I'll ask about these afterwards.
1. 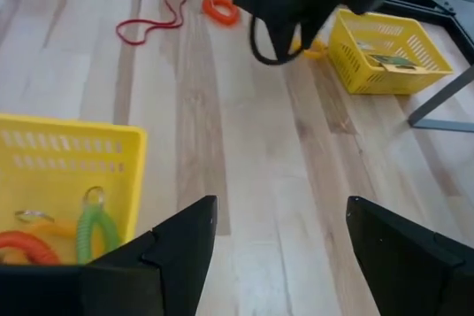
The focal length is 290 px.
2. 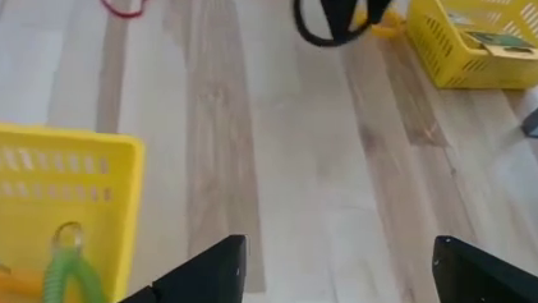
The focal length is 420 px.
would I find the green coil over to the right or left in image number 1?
left

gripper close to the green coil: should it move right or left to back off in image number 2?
right

